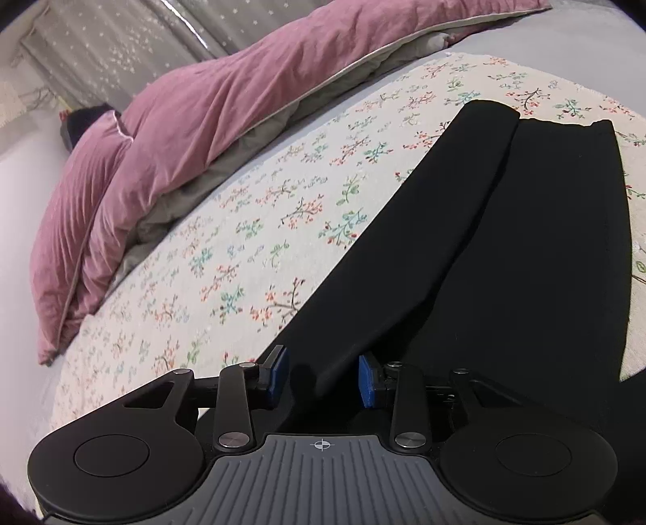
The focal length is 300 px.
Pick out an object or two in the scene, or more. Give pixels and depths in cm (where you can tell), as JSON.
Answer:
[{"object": "grey star-print curtain", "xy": [104, 47]}, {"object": "floral sheet", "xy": [225, 251], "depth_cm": 34.3}, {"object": "pink duvet", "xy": [225, 101], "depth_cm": 47.5}]

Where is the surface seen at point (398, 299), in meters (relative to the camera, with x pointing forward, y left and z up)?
(0.145, -0.035, -0.009)

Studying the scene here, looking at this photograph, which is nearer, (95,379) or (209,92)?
(95,379)

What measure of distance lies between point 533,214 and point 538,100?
0.182 m

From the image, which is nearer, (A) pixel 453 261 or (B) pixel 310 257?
(A) pixel 453 261

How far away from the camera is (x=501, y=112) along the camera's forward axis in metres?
0.176

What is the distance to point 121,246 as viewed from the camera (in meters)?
0.572

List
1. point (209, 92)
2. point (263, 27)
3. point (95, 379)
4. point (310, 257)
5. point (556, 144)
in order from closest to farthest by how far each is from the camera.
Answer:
point (556, 144), point (310, 257), point (95, 379), point (209, 92), point (263, 27)

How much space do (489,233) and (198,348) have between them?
0.249 meters

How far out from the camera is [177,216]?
0.569 m

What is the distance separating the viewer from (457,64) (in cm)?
33.2

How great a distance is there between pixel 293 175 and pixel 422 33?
0.386 metres

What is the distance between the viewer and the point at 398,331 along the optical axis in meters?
0.143

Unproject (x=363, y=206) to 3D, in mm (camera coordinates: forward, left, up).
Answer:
(248, -32, 63)

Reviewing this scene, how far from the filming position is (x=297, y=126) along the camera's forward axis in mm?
502

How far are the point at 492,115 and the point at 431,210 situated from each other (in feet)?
0.344

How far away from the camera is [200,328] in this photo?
275 mm

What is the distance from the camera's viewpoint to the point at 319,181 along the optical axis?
319mm
